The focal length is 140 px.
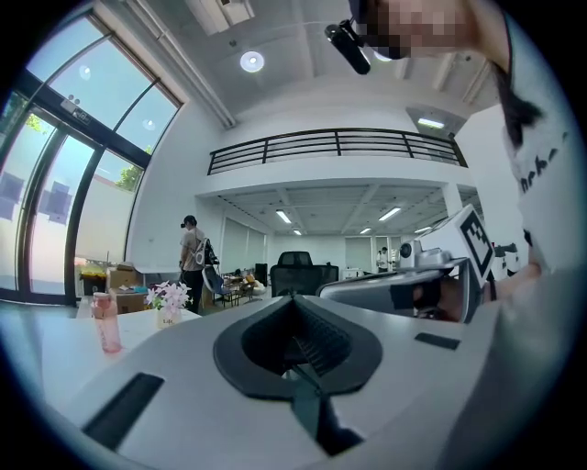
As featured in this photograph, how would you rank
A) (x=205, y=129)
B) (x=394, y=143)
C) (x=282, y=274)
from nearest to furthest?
(x=282, y=274) → (x=394, y=143) → (x=205, y=129)

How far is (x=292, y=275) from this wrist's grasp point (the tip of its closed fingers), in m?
1.232

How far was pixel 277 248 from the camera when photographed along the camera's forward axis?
5.401 m

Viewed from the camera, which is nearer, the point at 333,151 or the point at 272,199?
the point at 333,151

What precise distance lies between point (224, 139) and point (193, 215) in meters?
2.233

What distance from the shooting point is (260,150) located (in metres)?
2.713

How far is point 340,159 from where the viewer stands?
2067 mm

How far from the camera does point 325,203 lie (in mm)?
3541

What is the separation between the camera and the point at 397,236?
4414 mm

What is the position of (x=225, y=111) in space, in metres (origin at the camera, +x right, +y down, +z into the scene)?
(-1.739, -3.120, 2.722)

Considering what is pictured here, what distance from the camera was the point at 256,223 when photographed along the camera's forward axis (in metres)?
5.275

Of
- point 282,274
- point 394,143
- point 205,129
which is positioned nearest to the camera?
point 282,274

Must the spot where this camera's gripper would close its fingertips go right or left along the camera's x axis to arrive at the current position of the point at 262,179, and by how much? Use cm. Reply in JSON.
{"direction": "left", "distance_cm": 52.0}

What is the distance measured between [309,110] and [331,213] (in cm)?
294.6

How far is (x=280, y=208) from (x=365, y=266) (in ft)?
11.813

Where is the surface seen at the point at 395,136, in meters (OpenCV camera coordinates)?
(2.149, -1.959, 2.118)

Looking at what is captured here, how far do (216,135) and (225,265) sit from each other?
3.710m

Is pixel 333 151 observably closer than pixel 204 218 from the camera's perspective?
Yes

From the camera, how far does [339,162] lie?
2.060 m

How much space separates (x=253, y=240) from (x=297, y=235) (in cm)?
175.3

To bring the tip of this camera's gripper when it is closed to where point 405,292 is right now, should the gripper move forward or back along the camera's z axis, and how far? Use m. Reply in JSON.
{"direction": "back", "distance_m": 0.031}

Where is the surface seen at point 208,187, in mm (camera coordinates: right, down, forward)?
(-1780, -925, 2629)

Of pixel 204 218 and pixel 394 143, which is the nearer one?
pixel 394 143

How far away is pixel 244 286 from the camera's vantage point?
3.811m

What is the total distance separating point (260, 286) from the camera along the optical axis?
445.6 cm

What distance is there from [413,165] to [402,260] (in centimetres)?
279.6

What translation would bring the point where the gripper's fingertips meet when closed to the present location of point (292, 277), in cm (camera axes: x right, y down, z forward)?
(-0.5, 39.4, 116.6)
